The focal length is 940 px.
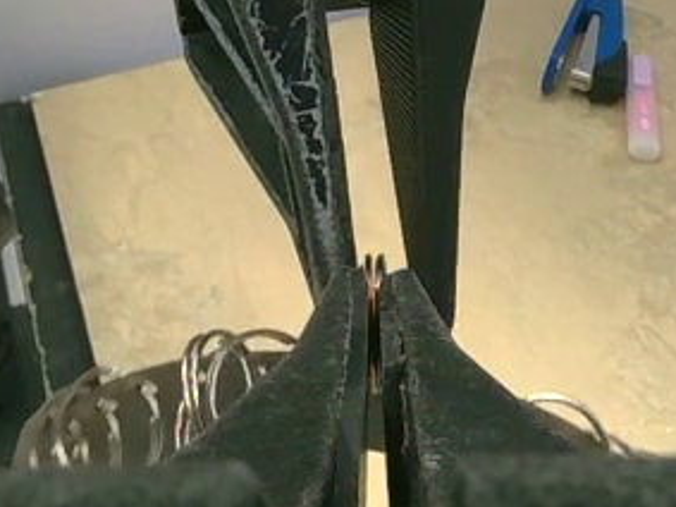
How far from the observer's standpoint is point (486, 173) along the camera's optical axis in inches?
27.24

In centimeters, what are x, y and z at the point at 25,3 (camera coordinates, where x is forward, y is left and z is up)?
(73.7, 24.7, 19.7)

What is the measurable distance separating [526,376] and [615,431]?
0.06 metres

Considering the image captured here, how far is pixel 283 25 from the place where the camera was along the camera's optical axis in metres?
0.14

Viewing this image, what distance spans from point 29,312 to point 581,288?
1.166ft

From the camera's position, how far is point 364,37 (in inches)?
32.28

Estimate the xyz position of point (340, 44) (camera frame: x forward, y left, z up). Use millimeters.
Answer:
(815, -2, 184)

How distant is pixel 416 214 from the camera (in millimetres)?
158

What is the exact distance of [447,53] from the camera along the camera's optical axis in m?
0.15

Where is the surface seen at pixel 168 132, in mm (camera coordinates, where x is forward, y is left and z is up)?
(732, 132, 95)

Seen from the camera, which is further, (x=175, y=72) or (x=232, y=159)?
(x=175, y=72)

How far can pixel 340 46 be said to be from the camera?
812 millimetres

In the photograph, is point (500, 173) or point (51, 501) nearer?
point (51, 501)

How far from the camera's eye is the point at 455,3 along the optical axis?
0.478 feet

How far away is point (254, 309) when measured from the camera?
0.61 meters

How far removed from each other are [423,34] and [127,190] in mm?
569

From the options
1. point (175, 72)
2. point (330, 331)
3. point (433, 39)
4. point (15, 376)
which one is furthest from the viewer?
point (175, 72)

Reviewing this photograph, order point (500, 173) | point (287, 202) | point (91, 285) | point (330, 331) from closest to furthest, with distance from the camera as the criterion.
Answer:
1. point (330, 331)
2. point (287, 202)
3. point (91, 285)
4. point (500, 173)

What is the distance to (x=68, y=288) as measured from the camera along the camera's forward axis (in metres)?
0.63

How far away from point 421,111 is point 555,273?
49.1cm

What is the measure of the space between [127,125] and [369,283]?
2.100 feet

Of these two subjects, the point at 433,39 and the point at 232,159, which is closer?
the point at 433,39
